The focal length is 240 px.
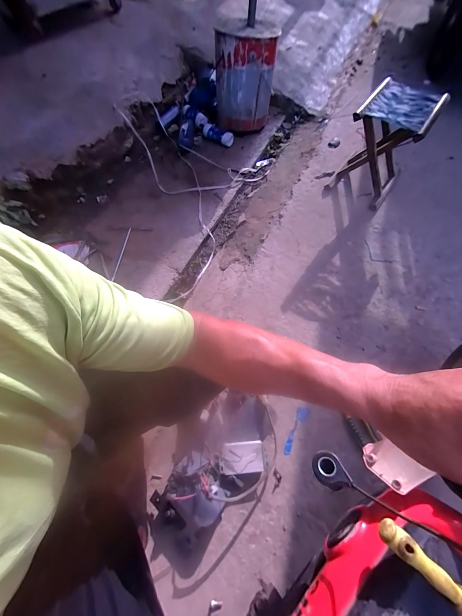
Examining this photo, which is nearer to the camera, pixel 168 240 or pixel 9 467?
pixel 9 467

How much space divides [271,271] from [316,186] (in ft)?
1.791

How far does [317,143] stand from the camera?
1261 mm

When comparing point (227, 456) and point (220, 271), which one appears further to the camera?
point (220, 271)

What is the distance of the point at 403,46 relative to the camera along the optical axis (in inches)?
65.16

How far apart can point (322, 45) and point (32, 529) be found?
2.472 meters

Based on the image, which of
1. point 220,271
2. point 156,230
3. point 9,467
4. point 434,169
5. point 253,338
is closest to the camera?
point 9,467

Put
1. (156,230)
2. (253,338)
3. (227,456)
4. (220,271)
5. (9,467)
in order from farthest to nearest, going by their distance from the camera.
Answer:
1. (156,230)
2. (220,271)
3. (227,456)
4. (253,338)
5. (9,467)

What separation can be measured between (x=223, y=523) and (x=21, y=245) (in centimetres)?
72.3

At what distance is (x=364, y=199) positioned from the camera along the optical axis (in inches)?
42.15

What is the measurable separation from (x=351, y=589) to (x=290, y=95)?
6.088 feet

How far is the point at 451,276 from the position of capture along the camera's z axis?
89.8 cm

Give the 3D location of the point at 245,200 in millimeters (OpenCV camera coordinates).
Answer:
(67, -501, 1110)

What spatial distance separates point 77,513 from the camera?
0.368 metres

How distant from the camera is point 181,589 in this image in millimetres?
541

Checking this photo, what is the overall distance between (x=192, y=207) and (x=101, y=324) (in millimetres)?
926

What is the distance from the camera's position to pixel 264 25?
105.8cm

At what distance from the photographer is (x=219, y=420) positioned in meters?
0.681

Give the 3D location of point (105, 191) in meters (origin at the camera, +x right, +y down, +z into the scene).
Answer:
(-0.568, -0.530, 1.077)

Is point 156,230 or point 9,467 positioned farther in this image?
point 156,230

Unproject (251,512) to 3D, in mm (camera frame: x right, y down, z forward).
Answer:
(53, 514, 598)

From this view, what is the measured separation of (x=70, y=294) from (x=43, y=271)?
2.5 cm

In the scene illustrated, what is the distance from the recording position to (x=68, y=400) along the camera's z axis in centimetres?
23.1
